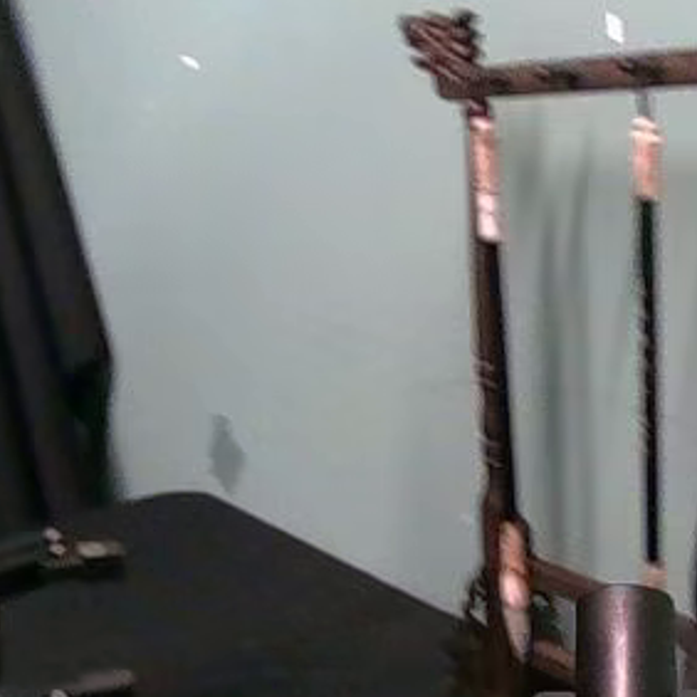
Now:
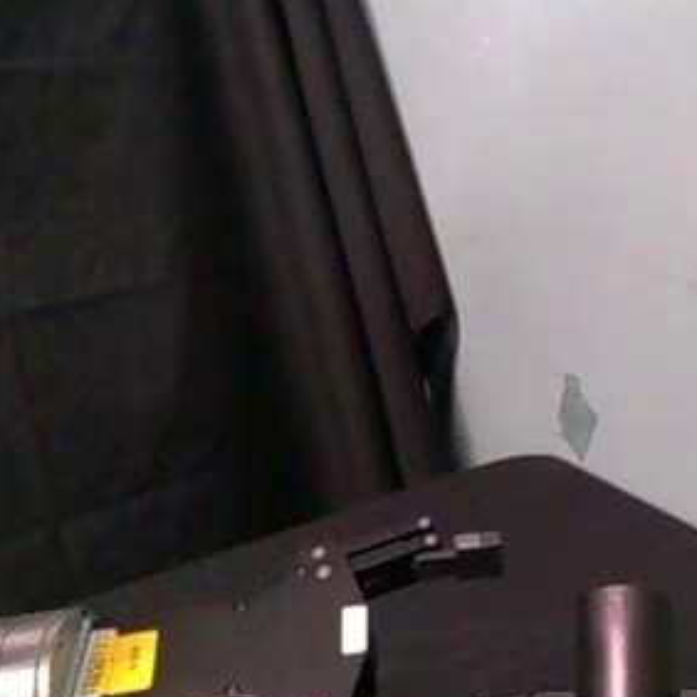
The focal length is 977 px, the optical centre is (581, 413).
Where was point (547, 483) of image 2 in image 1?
[193, 514]
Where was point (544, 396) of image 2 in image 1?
[197, 436]
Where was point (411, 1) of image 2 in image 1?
[76, 57]
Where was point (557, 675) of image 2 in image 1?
[184, 681]
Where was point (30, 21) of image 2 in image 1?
out of view
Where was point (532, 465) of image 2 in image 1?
[182, 500]
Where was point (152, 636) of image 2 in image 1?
out of view
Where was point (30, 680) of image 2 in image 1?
out of view
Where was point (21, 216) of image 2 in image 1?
out of view
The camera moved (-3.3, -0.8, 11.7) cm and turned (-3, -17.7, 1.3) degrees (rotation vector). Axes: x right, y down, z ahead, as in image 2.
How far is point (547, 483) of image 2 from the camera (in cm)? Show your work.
In image 1: (193, 514)
Lens distortion: small
Without the rotation = (193, 514) rotated by (3, 17.7, -1.3) degrees = (516, 462)
Disparity in x = 516 - 547 = -31 px
Pixels from centre = 516 - 581 = -65 px
Depth = (focal length × move right - pixels from centre × move ahead) / disparity = (977 × (-3.3) - (-65) × 11.7) / (-31) = (-3224.1 - (-760.5)) / (-31) = -2463.6 / (-31) = 79.5 cm
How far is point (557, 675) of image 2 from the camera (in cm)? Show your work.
In image 1: (184, 681)
Lens distortion: small
Without the rotation = (184, 681) rotated by (3, 17.7, -1.3) degrees = (513, 615)
Disparity in y = 615 - 675 = -60 px
Pixels from centre = 615 - 413 = 202 px
Depth = (focal length × move down - pixels from centre × move ahead) / disparity = (977 × (-0.8) - 202 × 11.7) / (-60) = (-781.6 - 2363.4) / (-60) = -3145 / (-60) = 52.4 cm
